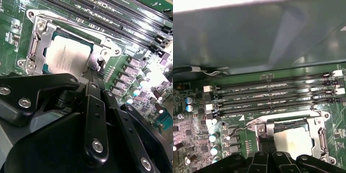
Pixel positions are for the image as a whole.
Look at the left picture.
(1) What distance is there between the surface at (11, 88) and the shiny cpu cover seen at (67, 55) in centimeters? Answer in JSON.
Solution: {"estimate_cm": 8.4}
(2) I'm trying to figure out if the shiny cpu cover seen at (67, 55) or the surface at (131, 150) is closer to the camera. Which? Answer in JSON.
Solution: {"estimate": "surface at (131, 150)"}
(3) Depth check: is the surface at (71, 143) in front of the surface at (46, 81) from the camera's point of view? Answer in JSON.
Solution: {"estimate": true}
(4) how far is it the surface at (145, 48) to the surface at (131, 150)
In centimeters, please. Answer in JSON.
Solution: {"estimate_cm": 11.5}
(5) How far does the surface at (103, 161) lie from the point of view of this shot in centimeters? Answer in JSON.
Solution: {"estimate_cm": 6.1}
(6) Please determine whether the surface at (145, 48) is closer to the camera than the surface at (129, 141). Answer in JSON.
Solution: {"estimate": false}
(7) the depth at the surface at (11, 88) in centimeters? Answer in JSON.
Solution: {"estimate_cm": 7.5}
